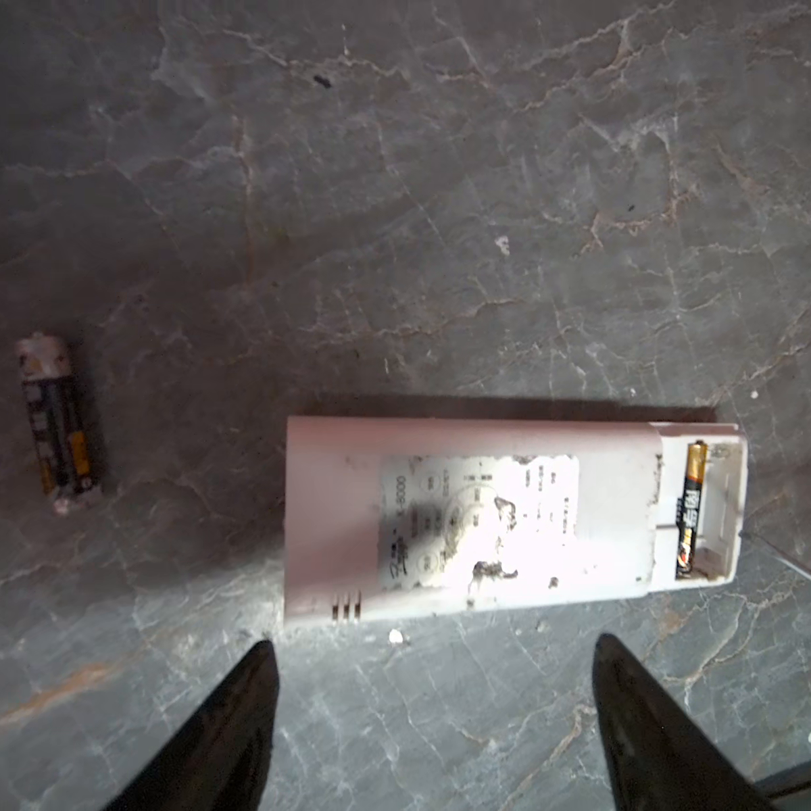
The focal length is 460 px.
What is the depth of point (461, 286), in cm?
14.2
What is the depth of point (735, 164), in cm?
16.1
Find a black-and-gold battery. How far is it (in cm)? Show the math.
Position in the image: (695, 471)
Edge pixels: (680, 576), (698, 441)
Apparent span = √((698 - 680)² + (576 - 441)²) = 136 px
Real span ≈ 4.4 cm
Distance = focal length × real span / apparent span = 460 × 4.4 / 136 = 14.9 cm
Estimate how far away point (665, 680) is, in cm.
17.7
